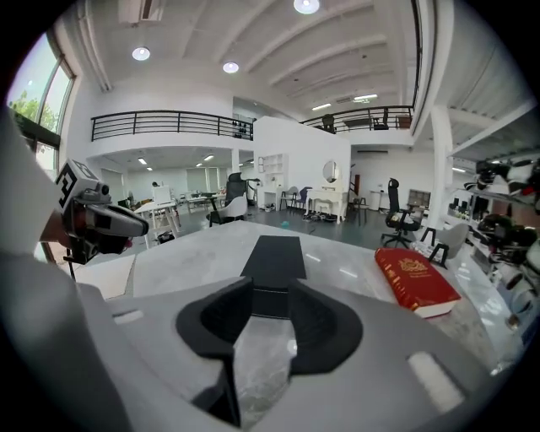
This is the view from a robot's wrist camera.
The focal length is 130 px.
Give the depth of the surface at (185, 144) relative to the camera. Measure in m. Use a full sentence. The distance from the camera to the surface at (185, 144) is 3.518 m.
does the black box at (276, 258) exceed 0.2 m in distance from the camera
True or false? true
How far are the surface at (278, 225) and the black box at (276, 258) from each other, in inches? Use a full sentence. The straight-line distance between the surface at (278, 225) and the black box at (276, 258) is 105.6 in.
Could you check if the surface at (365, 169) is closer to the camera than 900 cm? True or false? true
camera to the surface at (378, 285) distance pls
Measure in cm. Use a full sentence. The camera sees the surface at (378, 285) at a depth of 27.7 cm.
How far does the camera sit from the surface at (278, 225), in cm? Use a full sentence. The depth of the surface at (278, 225) is 296.7 cm.
